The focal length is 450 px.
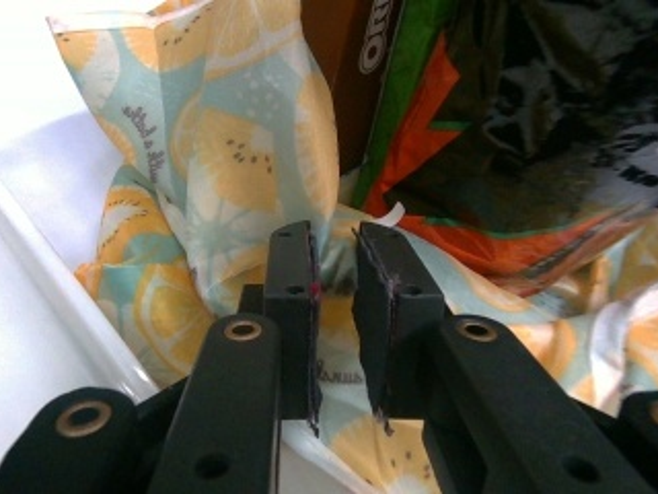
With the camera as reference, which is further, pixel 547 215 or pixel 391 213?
pixel 391 213

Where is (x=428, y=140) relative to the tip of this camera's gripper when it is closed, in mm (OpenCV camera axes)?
(32, -37, 37)

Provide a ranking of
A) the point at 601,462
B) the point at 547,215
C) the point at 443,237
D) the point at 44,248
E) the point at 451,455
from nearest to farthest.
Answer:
the point at 601,462, the point at 451,455, the point at 44,248, the point at 547,215, the point at 443,237

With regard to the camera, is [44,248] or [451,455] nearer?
[451,455]

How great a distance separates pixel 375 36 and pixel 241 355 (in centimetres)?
12.5

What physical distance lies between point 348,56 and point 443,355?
0.113m

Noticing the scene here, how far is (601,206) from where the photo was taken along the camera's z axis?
0.135m

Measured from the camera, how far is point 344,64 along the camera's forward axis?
0.496ft

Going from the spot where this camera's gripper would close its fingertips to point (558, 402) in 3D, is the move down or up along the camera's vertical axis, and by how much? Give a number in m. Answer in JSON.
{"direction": "down", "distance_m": 0.018}

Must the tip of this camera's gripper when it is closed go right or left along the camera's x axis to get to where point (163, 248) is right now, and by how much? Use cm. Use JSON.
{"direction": "left", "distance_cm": 4.9}

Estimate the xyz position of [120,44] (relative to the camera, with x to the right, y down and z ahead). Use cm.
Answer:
(-7.4, -7.2, 15.2)

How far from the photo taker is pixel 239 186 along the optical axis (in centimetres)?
10.2

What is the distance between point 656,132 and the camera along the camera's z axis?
0.375ft

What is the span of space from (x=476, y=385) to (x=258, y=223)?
0.199 feet

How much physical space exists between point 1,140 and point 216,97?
139 mm

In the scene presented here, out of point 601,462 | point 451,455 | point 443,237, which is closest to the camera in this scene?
point 601,462

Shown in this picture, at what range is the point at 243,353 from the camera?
6.7cm

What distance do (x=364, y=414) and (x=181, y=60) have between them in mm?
115

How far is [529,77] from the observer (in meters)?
0.118

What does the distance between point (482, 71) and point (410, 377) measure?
0.089 metres

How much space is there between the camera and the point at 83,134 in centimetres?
20.2

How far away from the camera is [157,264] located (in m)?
0.123

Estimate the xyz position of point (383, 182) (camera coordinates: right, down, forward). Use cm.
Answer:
(2.0, -2.5, 17.2)

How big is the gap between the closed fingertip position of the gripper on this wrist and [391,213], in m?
0.063

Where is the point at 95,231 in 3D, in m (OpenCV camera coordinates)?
(-0.093, -0.006, 0.171)

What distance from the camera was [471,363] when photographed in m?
0.066

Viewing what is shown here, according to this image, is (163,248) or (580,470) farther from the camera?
(163,248)
